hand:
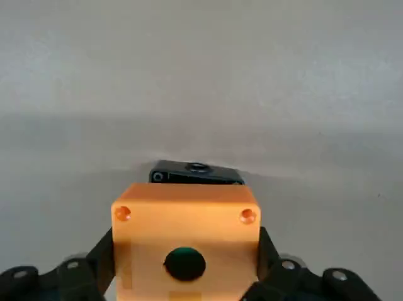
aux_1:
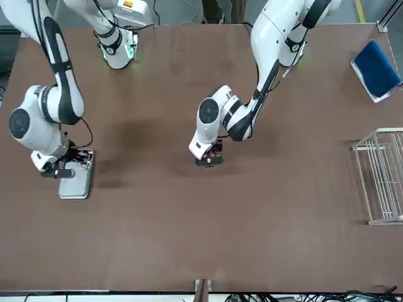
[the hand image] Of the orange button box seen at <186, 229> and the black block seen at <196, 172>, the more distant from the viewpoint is the black block.
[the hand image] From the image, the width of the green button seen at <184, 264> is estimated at 2.1 centimeters.
